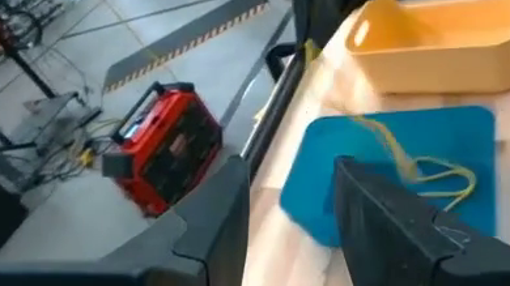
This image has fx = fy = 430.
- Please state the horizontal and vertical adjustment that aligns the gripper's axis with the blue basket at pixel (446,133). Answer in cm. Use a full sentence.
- To line the gripper up with the blue basket at pixel (446,133) in its own frame, it should move 17.7 cm to the right and 11.7 cm down.
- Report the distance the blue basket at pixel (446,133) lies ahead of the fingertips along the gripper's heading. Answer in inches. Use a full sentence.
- Ignoring sideways offset, the blue basket at pixel (446,133) is ahead of the fingertips along the gripper's axis by 11.0 in.
